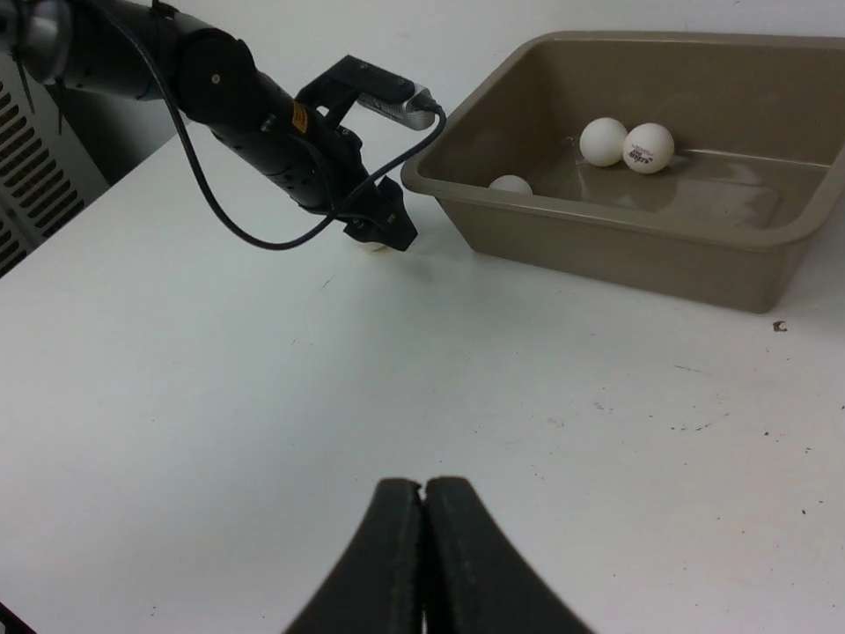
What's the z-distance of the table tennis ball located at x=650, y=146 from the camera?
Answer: 25.5 inches
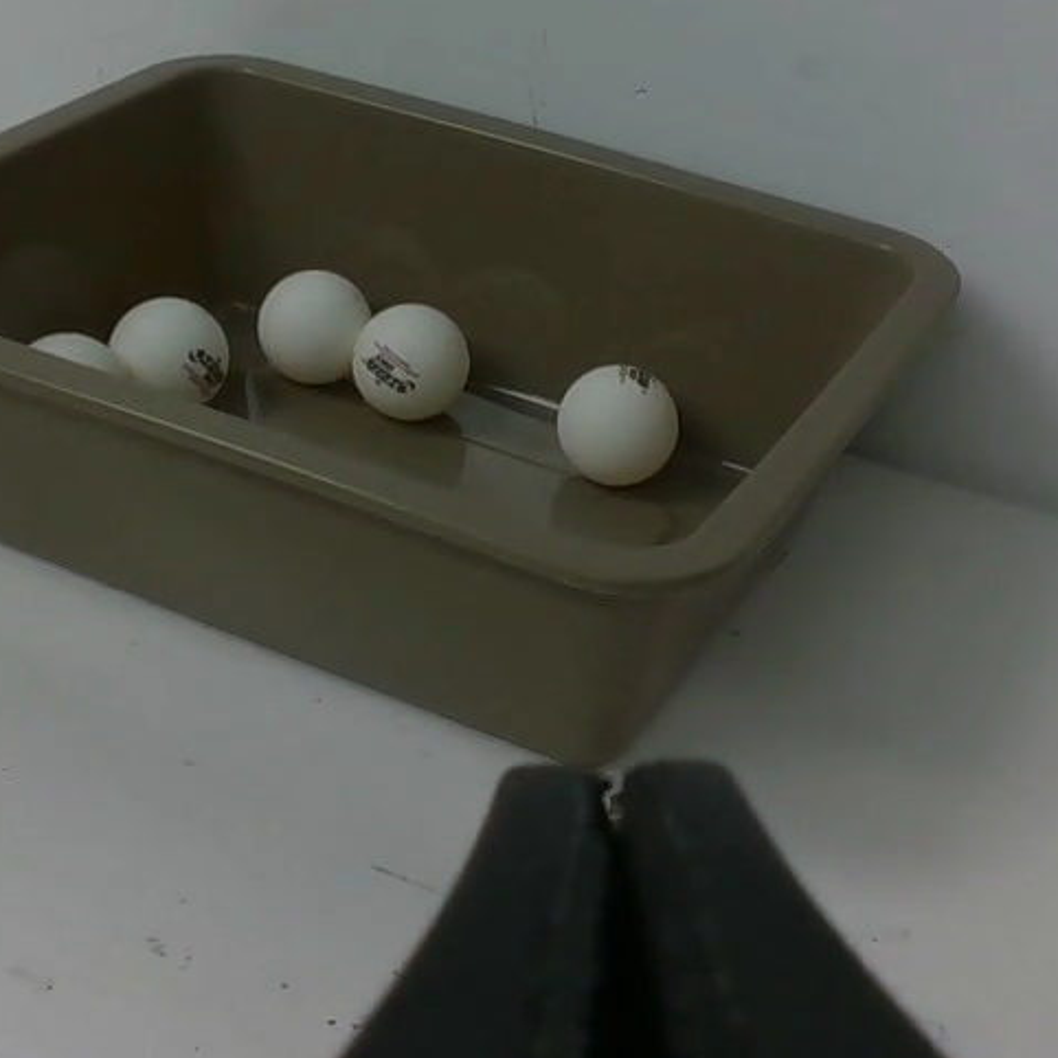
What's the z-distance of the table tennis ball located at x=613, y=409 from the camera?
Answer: 25.6 inches
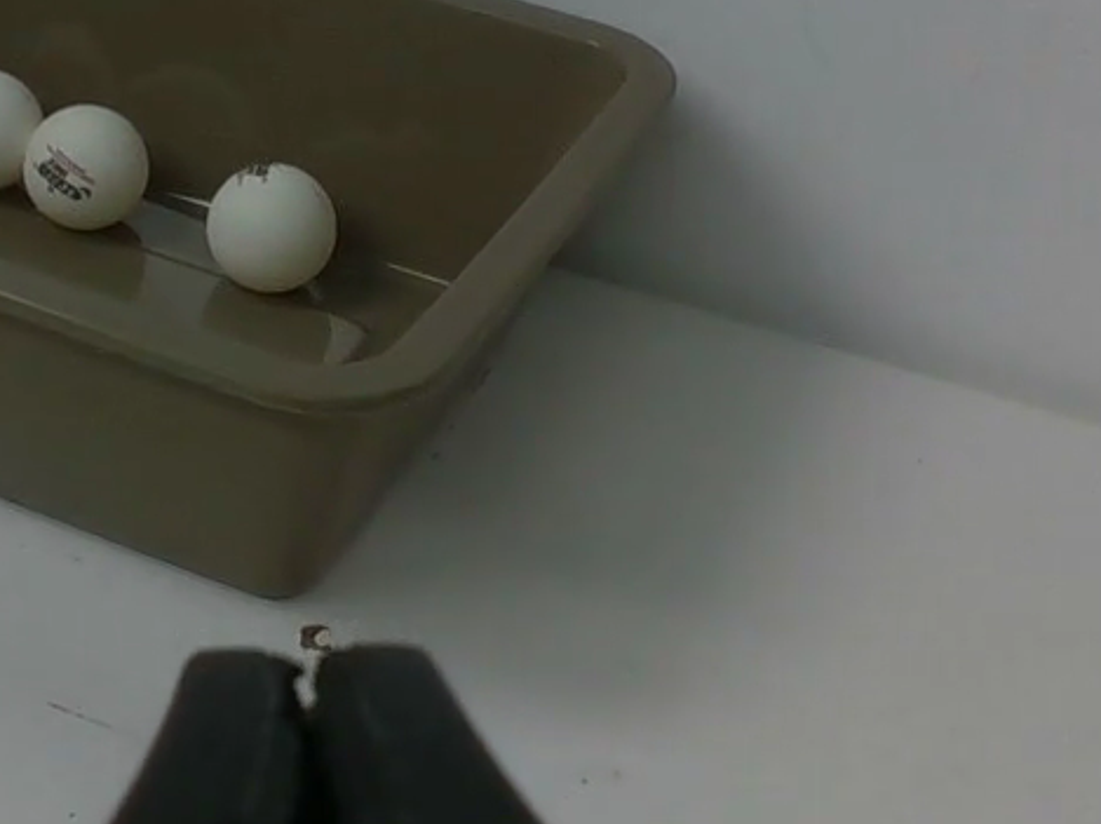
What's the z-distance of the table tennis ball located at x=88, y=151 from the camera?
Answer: 26.4 inches
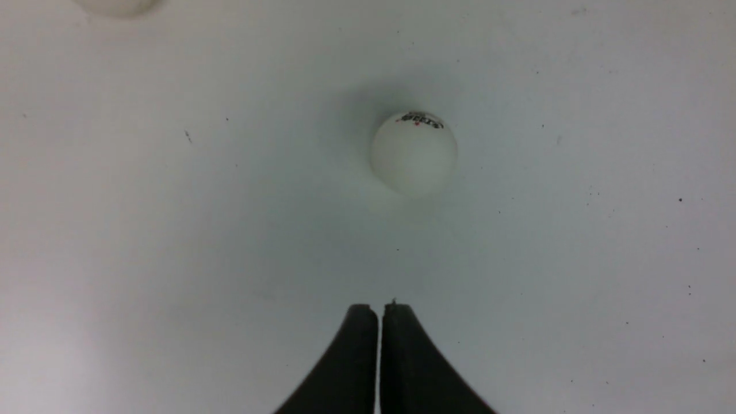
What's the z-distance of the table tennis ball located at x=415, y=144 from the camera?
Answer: 8.9 inches
